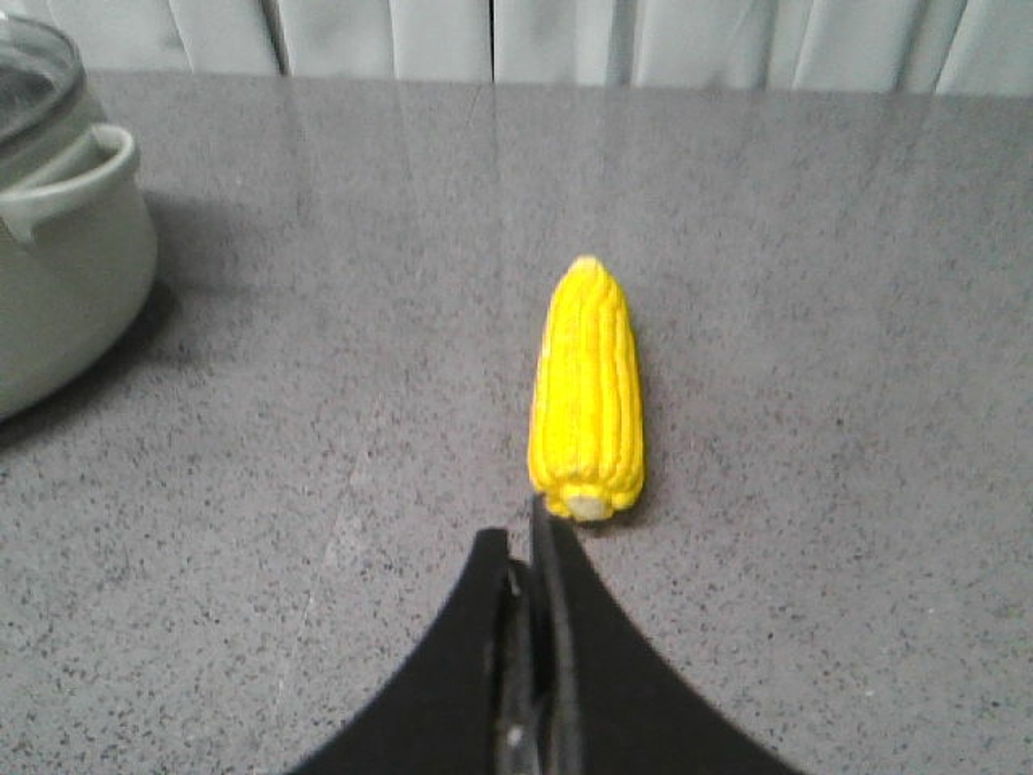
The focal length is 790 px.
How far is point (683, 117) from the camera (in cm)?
66.7
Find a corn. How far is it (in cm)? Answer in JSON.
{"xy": [586, 460], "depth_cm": 32.9}
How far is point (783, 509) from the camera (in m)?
0.364
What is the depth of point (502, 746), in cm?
6.8
